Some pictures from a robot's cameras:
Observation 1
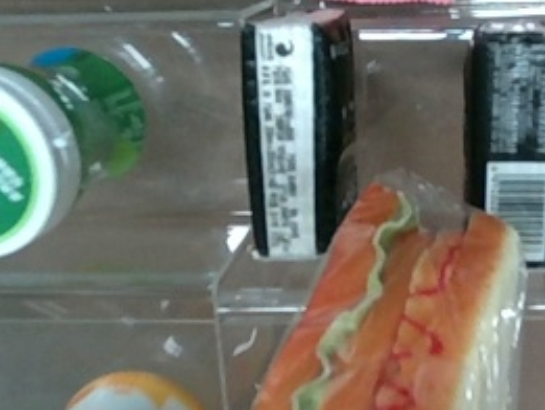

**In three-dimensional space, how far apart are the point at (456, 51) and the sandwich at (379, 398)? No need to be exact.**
156 millimeters

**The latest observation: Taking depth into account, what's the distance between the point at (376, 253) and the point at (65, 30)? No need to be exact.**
212 millimeters

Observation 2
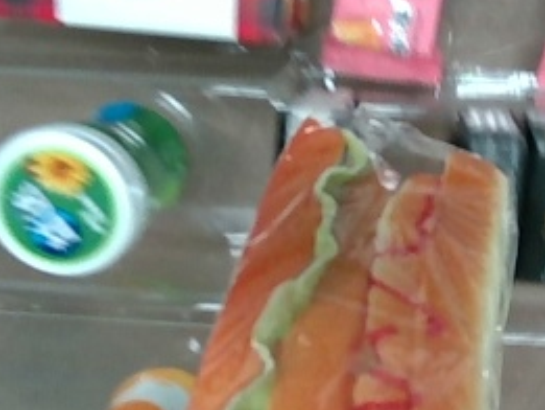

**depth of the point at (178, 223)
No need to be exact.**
462 millimeters

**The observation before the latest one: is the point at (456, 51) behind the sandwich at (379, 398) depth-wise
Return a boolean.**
true

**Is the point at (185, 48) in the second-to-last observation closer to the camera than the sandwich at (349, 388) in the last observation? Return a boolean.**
false

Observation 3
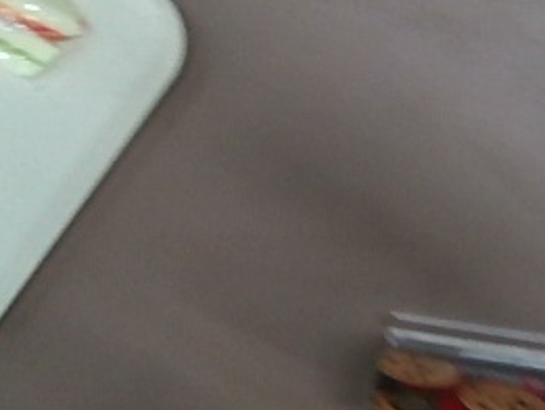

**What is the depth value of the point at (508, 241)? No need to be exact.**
450 millimeters

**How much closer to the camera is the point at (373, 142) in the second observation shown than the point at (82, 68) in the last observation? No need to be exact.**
312 millimeters

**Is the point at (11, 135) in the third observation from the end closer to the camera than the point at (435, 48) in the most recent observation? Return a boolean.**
true

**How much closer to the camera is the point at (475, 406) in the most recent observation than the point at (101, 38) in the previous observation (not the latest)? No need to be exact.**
64 millimeters

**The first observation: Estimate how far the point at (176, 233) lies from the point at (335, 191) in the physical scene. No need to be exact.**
152 millimeters

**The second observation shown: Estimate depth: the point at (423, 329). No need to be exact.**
125 millimeters

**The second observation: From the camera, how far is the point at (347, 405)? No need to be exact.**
115 millimeters

